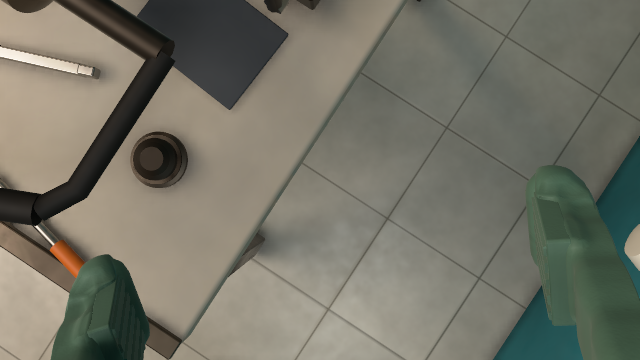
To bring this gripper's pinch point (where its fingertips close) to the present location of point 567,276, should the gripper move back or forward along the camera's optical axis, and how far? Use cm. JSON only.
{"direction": "back", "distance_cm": 4.2}

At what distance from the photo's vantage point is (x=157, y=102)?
2.414ft

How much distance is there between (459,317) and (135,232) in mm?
1030

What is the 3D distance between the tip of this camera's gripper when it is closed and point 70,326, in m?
0.077

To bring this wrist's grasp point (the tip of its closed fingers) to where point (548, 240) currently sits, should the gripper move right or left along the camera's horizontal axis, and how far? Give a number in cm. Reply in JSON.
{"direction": "right", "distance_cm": 5.3}

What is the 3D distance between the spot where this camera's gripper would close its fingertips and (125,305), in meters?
0.063

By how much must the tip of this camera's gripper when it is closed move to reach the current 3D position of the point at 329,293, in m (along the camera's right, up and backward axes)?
(0.024, -0.290, -1.326)

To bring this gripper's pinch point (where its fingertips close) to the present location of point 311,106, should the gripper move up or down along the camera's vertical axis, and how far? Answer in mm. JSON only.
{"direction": "up", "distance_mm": 123}

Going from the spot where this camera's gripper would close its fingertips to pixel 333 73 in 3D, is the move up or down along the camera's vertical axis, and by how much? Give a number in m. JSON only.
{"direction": "up", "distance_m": 0.167}

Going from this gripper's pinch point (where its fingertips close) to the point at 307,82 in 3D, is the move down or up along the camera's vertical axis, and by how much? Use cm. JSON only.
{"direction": "up", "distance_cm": 15.5}

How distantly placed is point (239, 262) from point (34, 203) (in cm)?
62.8

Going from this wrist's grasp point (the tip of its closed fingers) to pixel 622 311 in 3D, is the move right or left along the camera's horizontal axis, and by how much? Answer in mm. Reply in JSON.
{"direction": "right", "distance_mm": 56}

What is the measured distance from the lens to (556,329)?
50.02 inches

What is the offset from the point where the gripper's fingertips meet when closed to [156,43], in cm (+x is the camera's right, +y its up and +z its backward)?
(-18.0, 17.2, -41.2)

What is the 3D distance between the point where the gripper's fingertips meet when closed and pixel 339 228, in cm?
133.3

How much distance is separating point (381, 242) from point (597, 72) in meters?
0.751

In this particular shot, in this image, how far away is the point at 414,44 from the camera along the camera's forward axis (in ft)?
4.928

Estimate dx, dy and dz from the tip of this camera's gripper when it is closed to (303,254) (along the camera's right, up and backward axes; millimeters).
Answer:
(-49, -183, -1330)

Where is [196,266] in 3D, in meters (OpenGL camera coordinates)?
(-0.166, -0.117, -0.731)

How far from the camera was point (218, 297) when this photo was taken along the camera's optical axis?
59.56 inches
